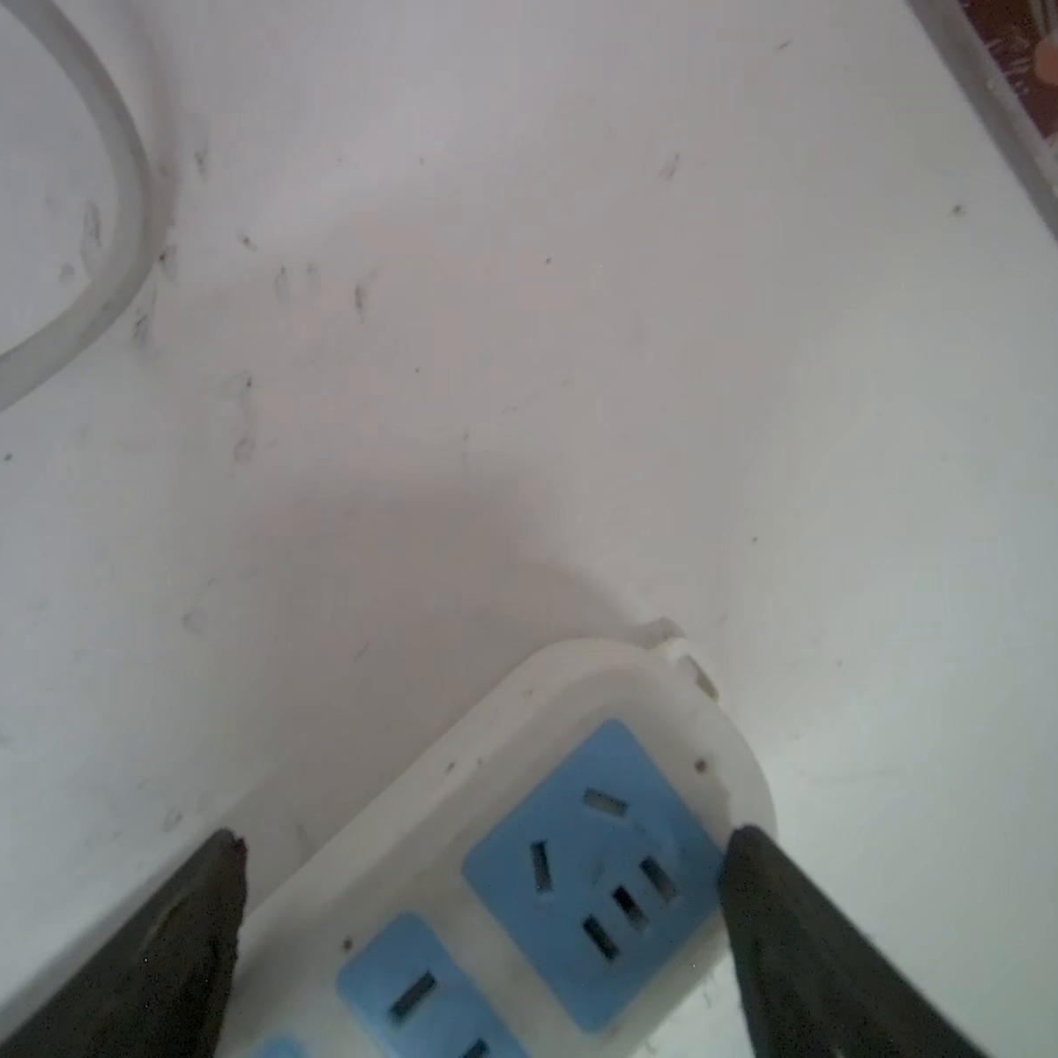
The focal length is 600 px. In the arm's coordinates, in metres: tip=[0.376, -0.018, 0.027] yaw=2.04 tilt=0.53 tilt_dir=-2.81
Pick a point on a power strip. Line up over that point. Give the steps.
Power strip: pixel (533, 935)
Where the gripper would land: (481, 859)
Offset right in the image ~ 0.007 m
Offset up in the image ~ -0.007 m
Image right, in the arm's axes = (cos(yaw), sin(yaw)) = (cos(2.04), sin(2.04)) = (-0.452, 0.892)
Image up, in the arm's axes = (-sin(yaw), cos(yaw)) = (-0.892, -0.452)
Move = offset right * image right + offset up * image up = 0.007 * (-0.452, 0.892) + (-0.007) * (-0.892, -0.452) = (0.003, 0.009) m
Target = tip + move = (0.376, -0.018) + (0.003, 0.009) = (0.379, -0.009) m
Distance to move = sqrt(0.003**2 + 0.009**2) = 0.009 m
Lined up before moving (within 0.02 m)? 0.009 < 0.02, so yes
